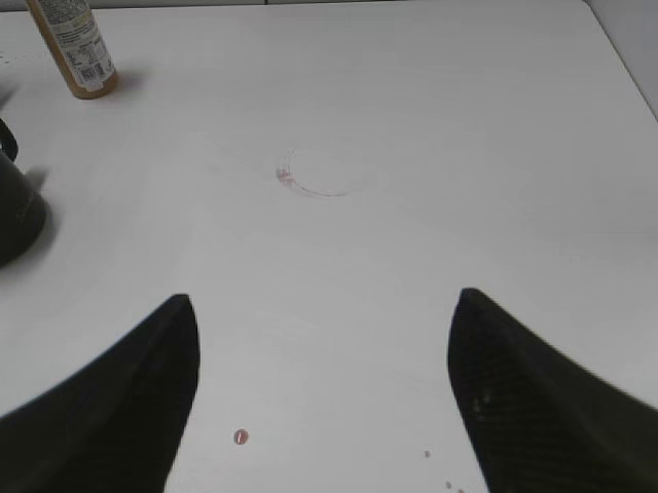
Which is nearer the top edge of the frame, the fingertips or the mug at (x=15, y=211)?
The mug at (x=15, y=211).

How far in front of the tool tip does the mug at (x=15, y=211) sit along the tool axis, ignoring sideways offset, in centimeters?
About 25.6 centimeters.

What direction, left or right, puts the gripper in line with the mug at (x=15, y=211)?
Left.

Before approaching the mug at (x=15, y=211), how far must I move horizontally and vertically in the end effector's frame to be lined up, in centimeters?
Left: 22.6 centimeters and down: 7.2 centimeters.

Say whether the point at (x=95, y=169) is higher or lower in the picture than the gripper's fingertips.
Higher.

